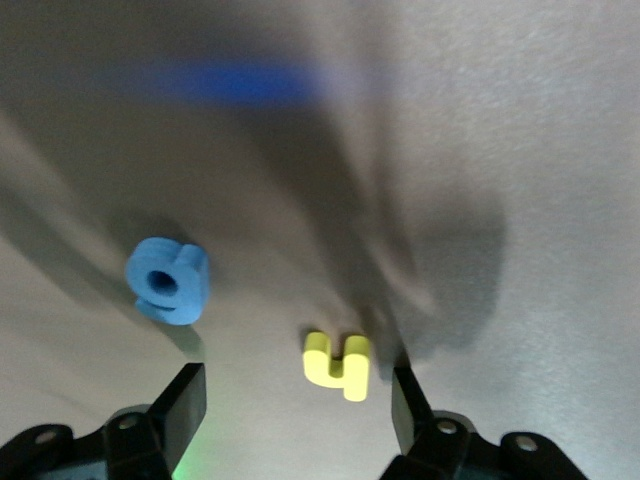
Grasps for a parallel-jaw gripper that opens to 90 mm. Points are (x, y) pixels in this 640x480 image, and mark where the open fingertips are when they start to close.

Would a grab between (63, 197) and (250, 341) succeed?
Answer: Yes

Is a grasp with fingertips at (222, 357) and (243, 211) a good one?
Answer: No

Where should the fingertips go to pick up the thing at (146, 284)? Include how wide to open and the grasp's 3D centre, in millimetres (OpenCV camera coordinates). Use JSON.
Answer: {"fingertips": [[105, 267], [243, 293]], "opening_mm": 46, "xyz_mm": [-48, 12, 125]}

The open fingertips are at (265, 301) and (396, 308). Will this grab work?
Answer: No

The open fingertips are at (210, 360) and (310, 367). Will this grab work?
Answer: No

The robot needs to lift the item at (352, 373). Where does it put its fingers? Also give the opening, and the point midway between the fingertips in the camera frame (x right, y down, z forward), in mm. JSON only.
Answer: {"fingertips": [[284, 358], [395, 362]], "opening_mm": 42, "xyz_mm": [6, 43, 143]}

